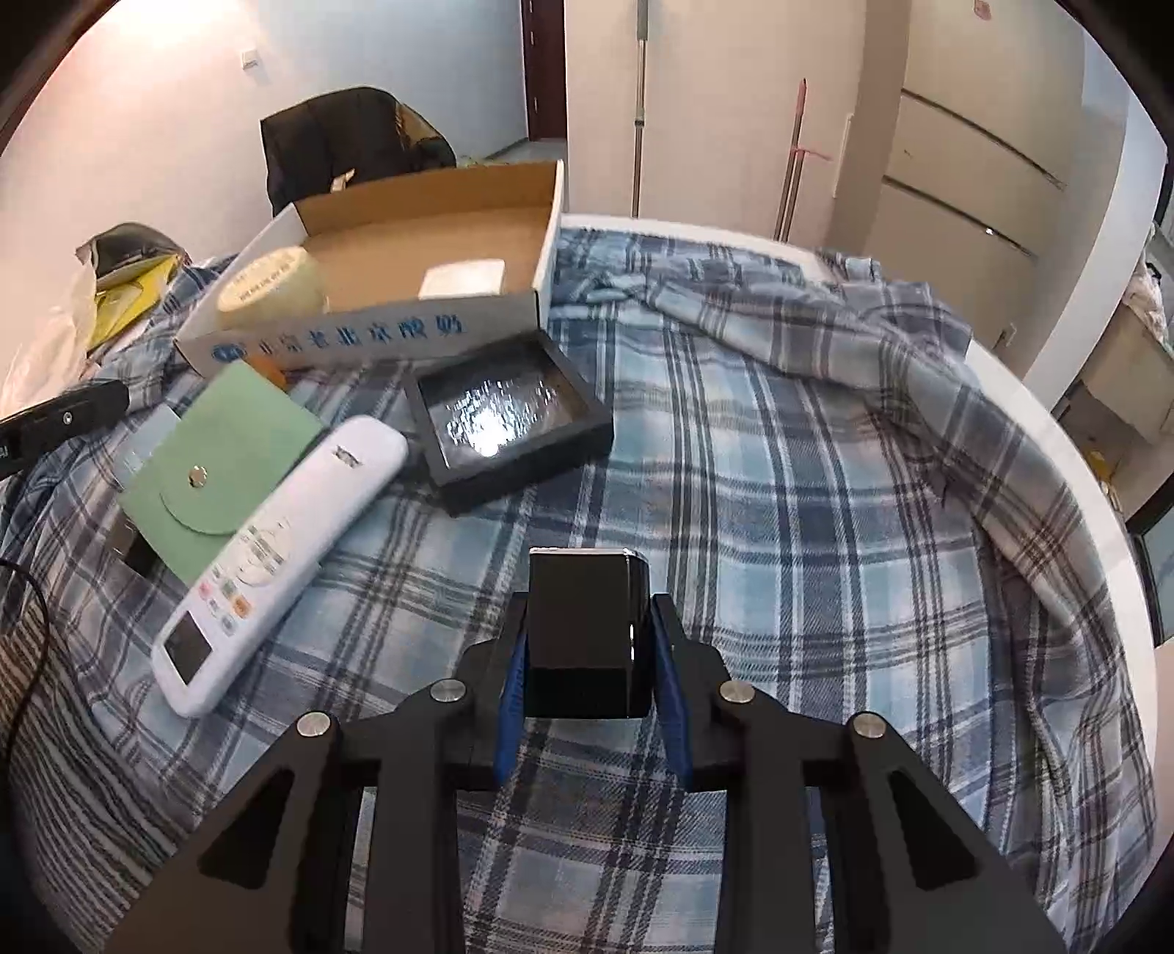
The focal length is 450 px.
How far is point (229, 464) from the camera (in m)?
0.147
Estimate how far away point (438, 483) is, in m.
0.146
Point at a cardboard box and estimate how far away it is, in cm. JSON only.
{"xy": [373, 236], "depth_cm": 28.9}
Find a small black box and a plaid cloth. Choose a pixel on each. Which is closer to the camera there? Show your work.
Small black box: pixel (507, 415), depth ≈ 18.9 cm
Plaid cloth: pixel (841, 518), depth ≈ 15.7 cm
Compare the depths: 15.7 < 18.9
Answer: plaid cloth
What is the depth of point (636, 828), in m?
0.100
